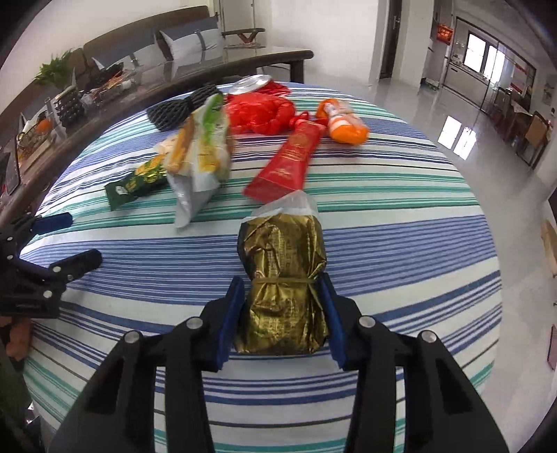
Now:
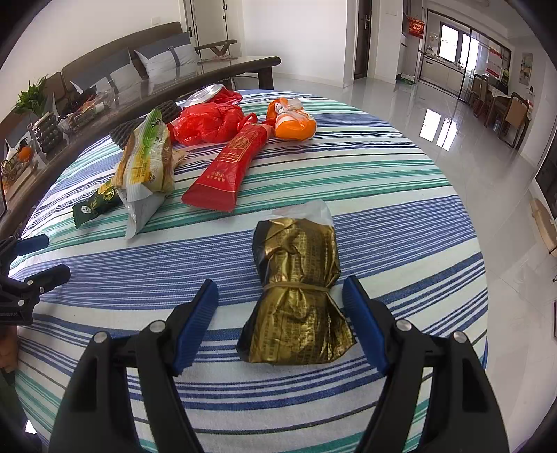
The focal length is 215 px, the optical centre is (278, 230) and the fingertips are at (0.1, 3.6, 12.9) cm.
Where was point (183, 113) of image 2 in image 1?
[233, 100]
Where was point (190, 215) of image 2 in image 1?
[248, 208]
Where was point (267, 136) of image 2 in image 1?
[320, 136]
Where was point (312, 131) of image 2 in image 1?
[364, 137]
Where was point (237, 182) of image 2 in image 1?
[301, 181]
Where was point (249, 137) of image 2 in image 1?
[309, 137]
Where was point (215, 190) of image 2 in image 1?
[280, 186]
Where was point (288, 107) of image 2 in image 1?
[341, 110]
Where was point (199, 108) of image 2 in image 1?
[251, 98]
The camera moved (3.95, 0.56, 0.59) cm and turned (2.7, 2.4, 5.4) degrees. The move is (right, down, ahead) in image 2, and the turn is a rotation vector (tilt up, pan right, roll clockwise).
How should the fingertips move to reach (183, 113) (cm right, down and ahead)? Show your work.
Same point in image 1: (233, 100)
Lens distortion: too large to triangulate
Estimated depth ≈ 21.0 cm
Right of the camera ≈ -11.4 cm
Down from the camera ≈ -14.0 cm
From the fingertips = (right, down, depth) − fingertips = (-11.4, -14.0, 21.0) − (0.1, 3.6, 12.9) = (-11.5, -17.6, 8.1) cm
Between the fingers? no
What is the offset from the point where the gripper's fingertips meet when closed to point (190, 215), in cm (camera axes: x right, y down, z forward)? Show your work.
Same point in image 1: (248, 208)
Lens distortion: too large to triangulate
Estimated depth ≈ 16.2 cm
Right of the camera ≈ -7.1 cm
Down from the camera ≈ -1.3 cm
From the fingertips = (right, down, depth) − fingertips = (-7.1, -1.3, 16.2) − (0.1, 3.6, 12.9) = (-7.2, -4.9, 3.3) cm
Between the fingers? no
